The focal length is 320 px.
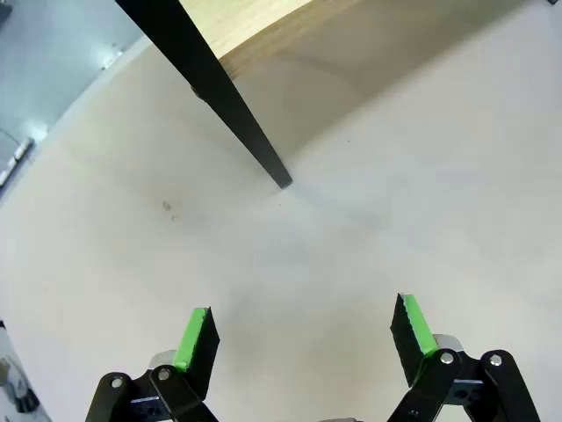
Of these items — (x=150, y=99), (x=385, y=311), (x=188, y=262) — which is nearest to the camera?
(x=385, y=311)

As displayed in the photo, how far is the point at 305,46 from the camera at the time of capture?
255 mm

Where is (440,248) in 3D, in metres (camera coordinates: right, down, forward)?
(0.120, 0.024, 0.220)

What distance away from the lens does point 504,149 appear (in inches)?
8.59

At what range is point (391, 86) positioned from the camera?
0.785 ft

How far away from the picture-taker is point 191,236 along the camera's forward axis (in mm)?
252

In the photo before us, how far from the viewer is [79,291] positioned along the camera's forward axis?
0.869 feet

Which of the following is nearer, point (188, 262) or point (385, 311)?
point (385, 311)

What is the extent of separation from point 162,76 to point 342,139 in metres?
0.18

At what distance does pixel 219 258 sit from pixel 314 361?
11.0 cm

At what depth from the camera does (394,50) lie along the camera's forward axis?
0.24m

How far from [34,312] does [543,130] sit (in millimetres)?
559

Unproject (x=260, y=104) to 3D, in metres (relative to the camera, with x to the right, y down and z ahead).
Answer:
(-0.018, -0.093, 0.255)

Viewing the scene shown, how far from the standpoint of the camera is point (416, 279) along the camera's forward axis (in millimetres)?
221

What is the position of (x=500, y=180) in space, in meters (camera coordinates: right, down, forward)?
(0.179, -0.029, 0.217)

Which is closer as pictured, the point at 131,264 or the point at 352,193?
the point at 352,193

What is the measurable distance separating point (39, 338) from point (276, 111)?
35.7 cm

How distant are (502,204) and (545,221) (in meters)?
0.05

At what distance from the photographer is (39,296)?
0.27 m

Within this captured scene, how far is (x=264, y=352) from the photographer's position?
233 mm

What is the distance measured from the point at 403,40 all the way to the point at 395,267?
0.20m

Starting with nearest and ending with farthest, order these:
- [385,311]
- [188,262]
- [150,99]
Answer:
[385,311], [188,262], [150,99]
